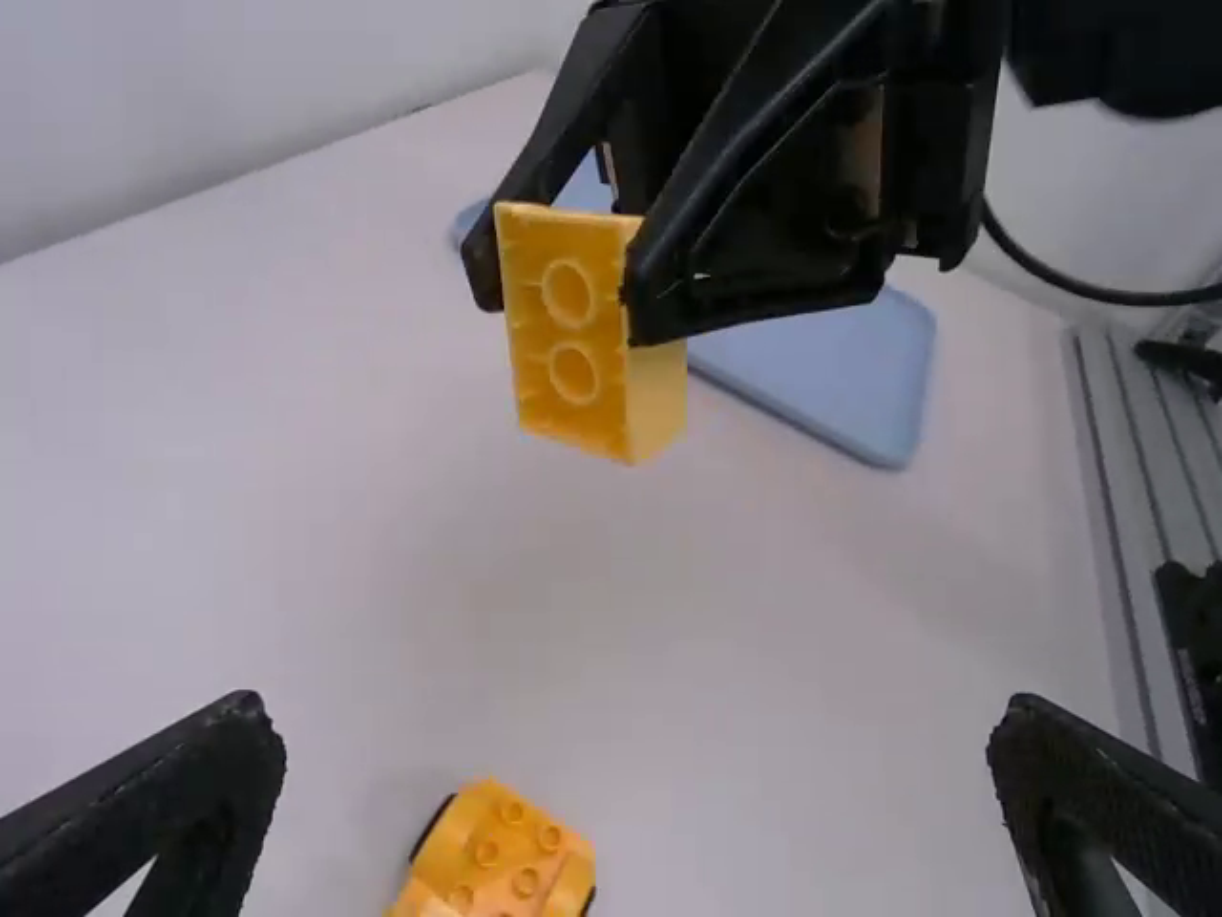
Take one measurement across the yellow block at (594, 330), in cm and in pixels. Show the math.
Actual span ≈ 4.3 cm
Edge pixels: (581, 213), (609, 456)
Apparent span = √((609 - 581)² + (456 - 213)²) = 245 px
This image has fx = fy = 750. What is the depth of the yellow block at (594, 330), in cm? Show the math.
Distance from the camera = focal length · actual span / apparent span = 750 · 4.3 / 245 = 13.2 cm
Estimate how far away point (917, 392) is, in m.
0.599
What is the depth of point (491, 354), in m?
0.475
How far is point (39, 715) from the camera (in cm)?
25.8
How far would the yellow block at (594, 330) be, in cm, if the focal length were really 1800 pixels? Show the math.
Distance from the camera = focal length · actual span / apparent span = 1800 · 4.3 / 245 = 31.6 cm
